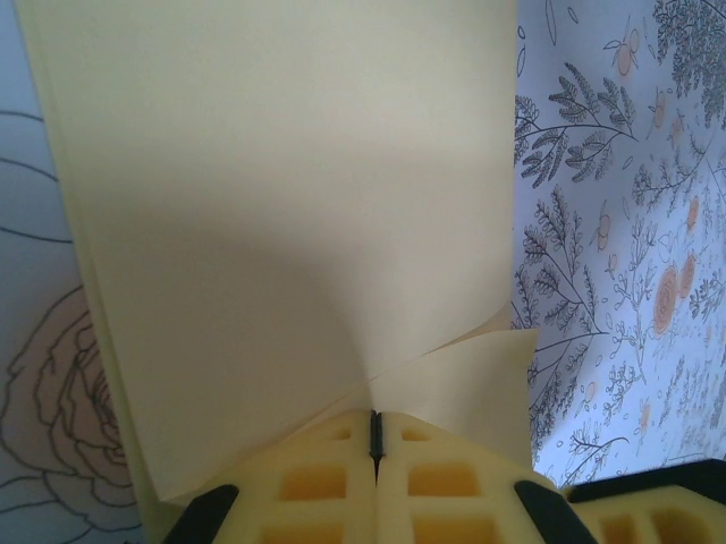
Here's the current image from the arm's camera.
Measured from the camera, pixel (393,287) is 3.8in away.
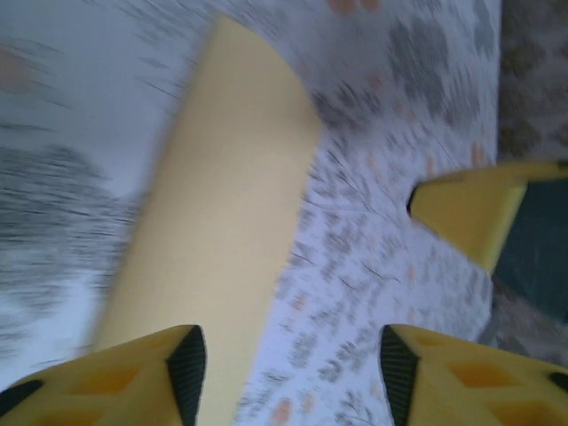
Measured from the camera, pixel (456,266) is 18.5in away.
